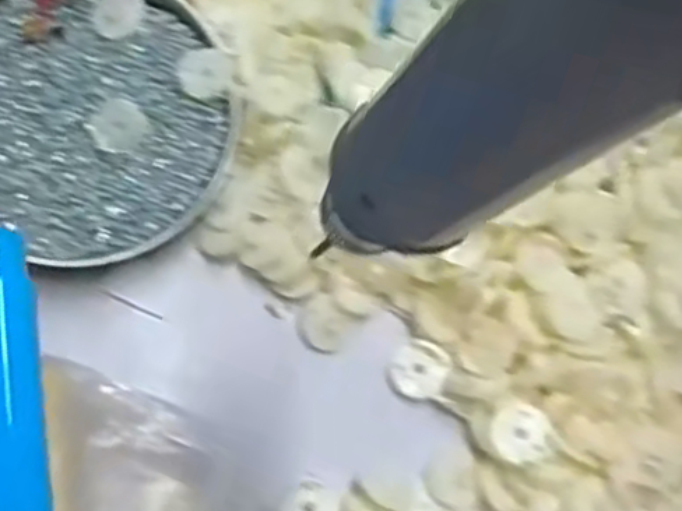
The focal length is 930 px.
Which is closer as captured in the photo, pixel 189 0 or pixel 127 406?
pixel 127 406

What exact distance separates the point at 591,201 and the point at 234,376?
160 mm

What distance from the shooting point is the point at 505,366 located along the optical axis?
38.5cm

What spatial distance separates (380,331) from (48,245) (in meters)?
0.142

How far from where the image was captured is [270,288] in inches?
15.53

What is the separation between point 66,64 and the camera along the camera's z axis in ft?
1.288

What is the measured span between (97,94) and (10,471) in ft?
0.603

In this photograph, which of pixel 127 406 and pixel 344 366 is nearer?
pixel 127 406

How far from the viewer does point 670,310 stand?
15.59 inches

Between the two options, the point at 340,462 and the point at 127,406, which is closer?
the point at 127,406

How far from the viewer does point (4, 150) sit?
1.245 ft

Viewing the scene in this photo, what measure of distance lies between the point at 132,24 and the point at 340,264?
13.8 cm

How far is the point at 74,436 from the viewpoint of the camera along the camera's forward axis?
332 millimetres

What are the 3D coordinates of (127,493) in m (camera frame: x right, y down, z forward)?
(-0.080, 0.088, 0.345)

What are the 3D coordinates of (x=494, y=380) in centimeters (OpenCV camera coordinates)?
(5.8, 4.8, 38.5)

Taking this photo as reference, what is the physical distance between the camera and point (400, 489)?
0.384m

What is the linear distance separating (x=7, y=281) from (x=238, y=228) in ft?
0.405

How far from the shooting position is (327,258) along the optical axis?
0.396 m

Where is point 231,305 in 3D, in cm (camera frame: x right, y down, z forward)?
(-4.7, 2.0, 38.9)

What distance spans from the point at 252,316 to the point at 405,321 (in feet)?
0.209

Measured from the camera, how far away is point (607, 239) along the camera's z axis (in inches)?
15.60
